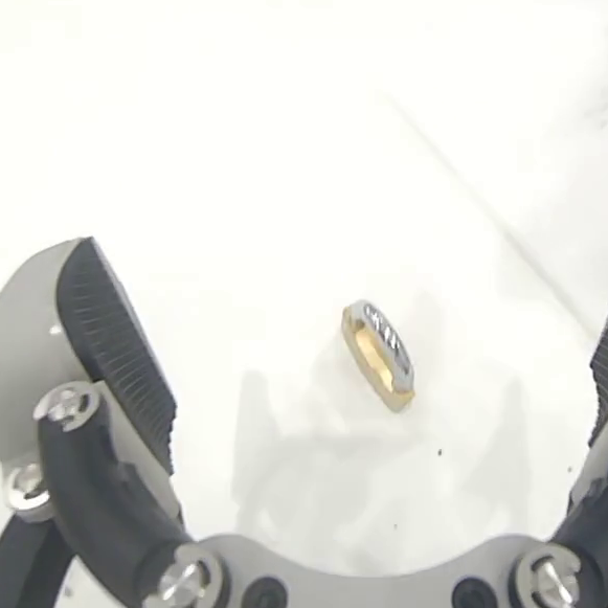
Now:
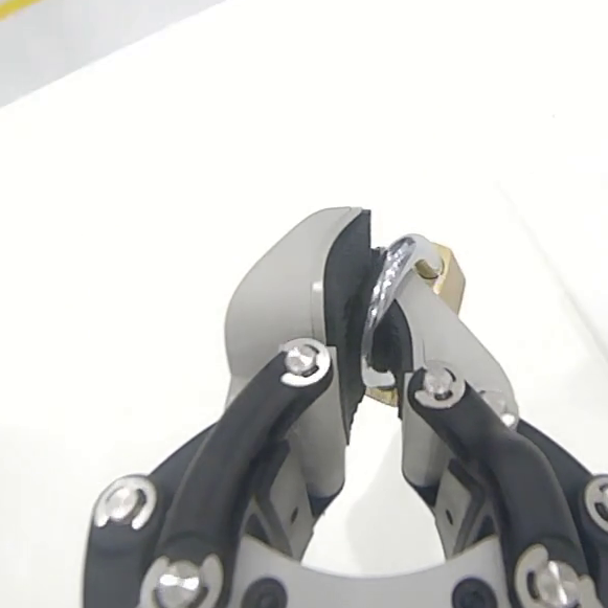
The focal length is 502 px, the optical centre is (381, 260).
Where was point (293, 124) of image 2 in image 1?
[148, 49]
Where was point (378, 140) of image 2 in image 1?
[249, 59]
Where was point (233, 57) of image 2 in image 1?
out of view
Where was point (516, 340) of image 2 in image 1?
[426, 244]
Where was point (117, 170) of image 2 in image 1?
out of view
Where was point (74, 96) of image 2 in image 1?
out of view
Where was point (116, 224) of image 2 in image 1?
out of view
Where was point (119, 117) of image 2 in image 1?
out of view
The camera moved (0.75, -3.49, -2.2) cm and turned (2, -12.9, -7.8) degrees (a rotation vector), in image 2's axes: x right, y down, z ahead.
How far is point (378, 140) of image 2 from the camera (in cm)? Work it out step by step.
Match in image 1: (249, 59)
Lens distortion: small
With the camera's turn undone = (249, 59) rotated by (-2, 12.9, 7.8) degrees = (391, 76)
Parallax in y = 76 - 140 = -64 px
Pixels from centre = 76 - 260 = -184 px
Depth = (focal length * move down - pixels from centre * move ahead) / parallax = (502 * (-3.49) - (-184) * (-2.2)) / (-64) = (-1751.98 - 404.8) / (-64) = -2156.78 / (-64) = 33.7 cm
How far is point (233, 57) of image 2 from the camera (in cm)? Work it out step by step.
Match in image 1: out of view, so can't triangulate
Estimated depth ~ 37.2 cm
